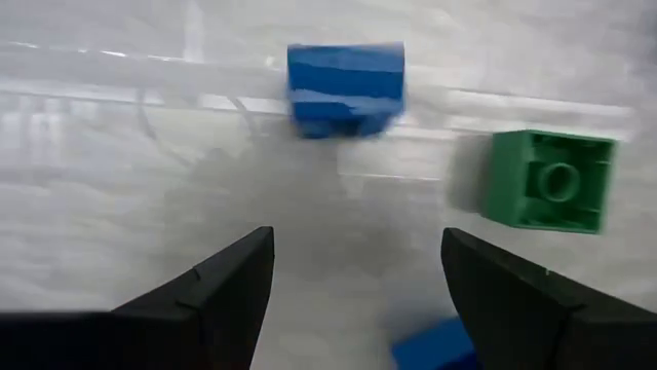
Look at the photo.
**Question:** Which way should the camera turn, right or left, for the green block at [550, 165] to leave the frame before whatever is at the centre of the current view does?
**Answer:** Left.

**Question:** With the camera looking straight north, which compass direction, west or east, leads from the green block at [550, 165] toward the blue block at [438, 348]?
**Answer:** West.

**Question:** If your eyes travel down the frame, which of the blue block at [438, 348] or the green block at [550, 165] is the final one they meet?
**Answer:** The blue block.

